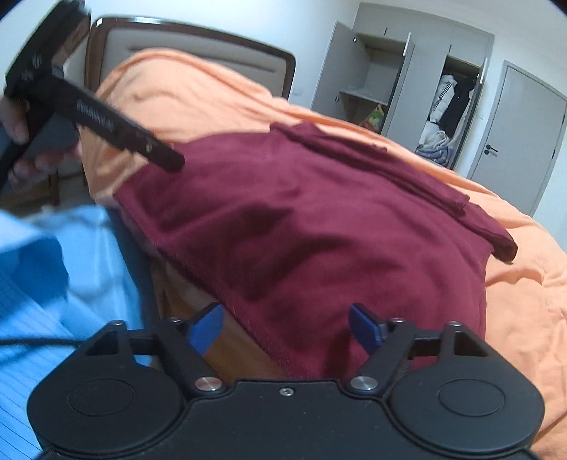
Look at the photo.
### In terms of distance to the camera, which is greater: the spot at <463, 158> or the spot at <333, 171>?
spot at <463, 158>

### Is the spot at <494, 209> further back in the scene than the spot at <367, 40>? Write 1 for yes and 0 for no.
0

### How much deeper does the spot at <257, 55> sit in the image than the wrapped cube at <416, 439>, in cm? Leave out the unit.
not found

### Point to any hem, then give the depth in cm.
<247, 318>, 18.4 centimetres

